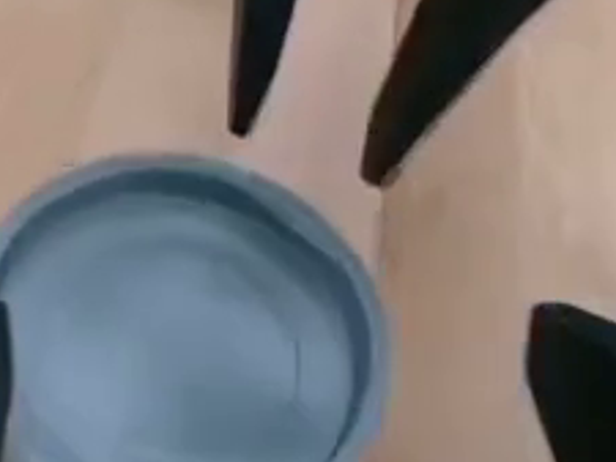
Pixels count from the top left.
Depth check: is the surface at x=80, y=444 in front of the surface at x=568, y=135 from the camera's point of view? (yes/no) yes
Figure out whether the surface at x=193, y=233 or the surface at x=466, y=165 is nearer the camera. surface at x=193, y=233
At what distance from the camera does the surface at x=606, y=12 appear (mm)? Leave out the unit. 354
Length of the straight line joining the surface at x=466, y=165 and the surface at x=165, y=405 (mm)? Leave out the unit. 176
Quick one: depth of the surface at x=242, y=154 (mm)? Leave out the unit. 265
